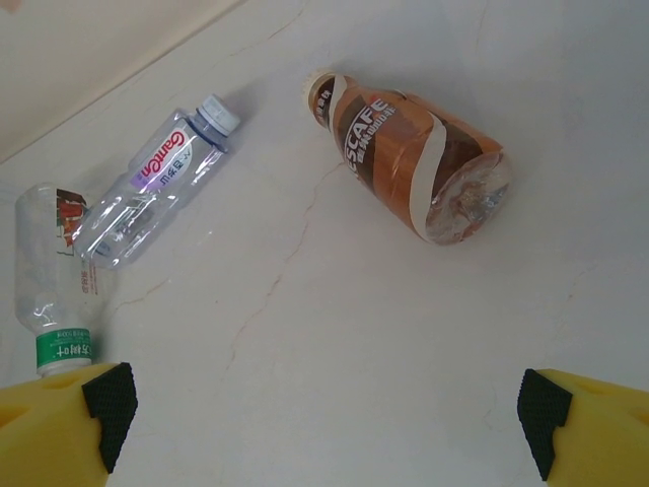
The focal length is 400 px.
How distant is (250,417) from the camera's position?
0.267m

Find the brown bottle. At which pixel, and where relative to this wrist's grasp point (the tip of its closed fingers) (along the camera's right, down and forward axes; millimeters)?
[416,167], offset (43, -69, 93)

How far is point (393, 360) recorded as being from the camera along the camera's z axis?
0.229m

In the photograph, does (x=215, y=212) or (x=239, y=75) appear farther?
(x=239, y=75)

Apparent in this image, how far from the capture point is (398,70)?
0.934ft

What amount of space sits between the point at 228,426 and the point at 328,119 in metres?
0.220

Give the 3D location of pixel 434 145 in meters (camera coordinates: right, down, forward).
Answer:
(0.052, -0.046, 0.186)

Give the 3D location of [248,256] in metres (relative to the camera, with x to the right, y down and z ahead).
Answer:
(-0.057, 0.010, 0.308)

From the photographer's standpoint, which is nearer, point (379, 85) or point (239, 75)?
point (379, 85)

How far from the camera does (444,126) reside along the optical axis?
192mm

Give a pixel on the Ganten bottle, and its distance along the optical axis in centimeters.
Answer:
(153, 187), 32.3 centimeters

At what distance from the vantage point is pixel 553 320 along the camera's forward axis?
0.194 m

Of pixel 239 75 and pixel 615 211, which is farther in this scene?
pixel 239 75

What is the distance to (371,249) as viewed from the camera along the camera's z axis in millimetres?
256

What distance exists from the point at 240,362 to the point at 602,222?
236 mm

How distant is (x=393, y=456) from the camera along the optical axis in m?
0.214

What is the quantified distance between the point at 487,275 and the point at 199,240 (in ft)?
0.765

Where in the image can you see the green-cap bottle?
[51, 285]

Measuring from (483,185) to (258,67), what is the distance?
25.7 cm

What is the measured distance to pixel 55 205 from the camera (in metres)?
0.379
